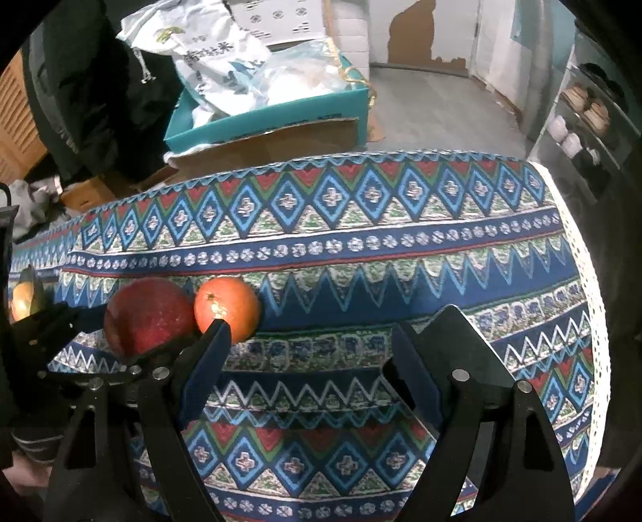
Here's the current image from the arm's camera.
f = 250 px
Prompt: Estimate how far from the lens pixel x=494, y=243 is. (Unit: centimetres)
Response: 17.1

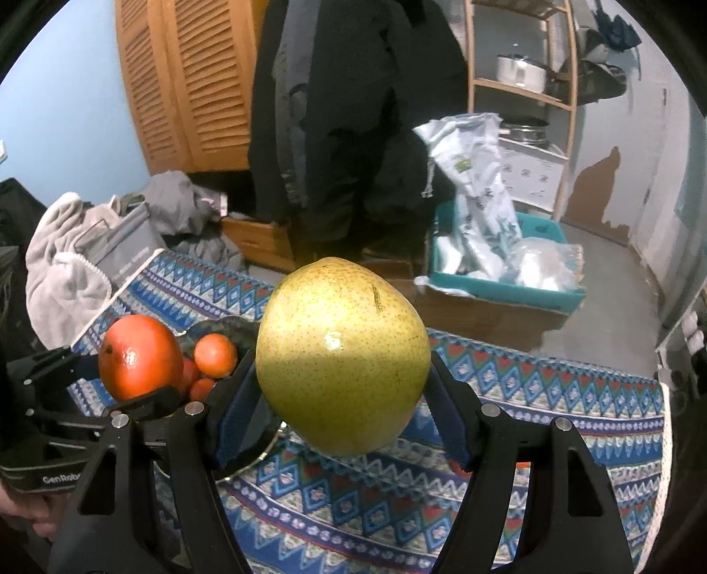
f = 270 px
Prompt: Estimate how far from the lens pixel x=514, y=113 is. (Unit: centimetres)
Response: 63.0

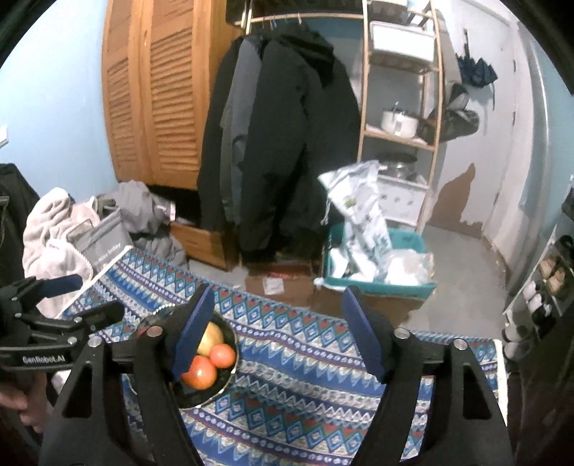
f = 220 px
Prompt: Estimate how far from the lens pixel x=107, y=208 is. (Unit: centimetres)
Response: 63.1

